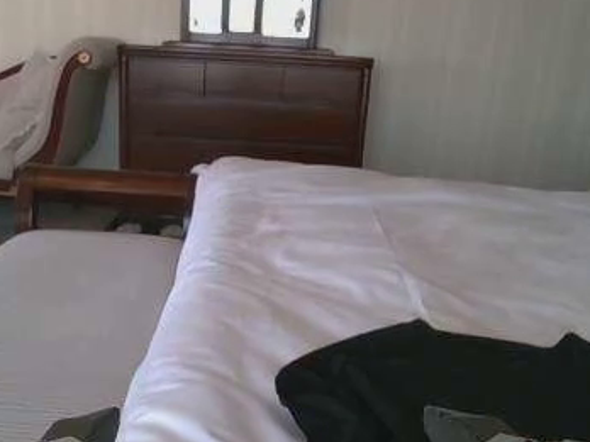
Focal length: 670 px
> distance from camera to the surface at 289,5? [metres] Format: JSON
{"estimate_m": 3.463}
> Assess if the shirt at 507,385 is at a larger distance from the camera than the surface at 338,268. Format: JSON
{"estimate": false}
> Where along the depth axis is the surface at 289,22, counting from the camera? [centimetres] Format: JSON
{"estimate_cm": 348.3}
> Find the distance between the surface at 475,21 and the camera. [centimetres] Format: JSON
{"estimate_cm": 356.1}
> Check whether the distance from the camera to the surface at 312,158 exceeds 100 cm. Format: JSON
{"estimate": true}
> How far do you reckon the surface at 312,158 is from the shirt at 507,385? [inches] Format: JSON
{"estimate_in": 102.4}
